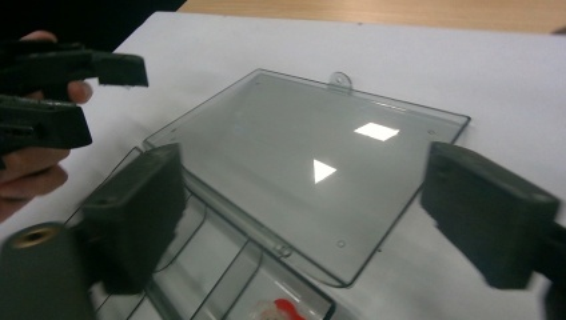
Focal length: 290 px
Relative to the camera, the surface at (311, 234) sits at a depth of one hundred seventy-one millimetres.
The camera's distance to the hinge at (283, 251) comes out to one hundred twenty-three millimetres.
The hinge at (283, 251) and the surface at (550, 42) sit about two hundred four millimetres from each other.
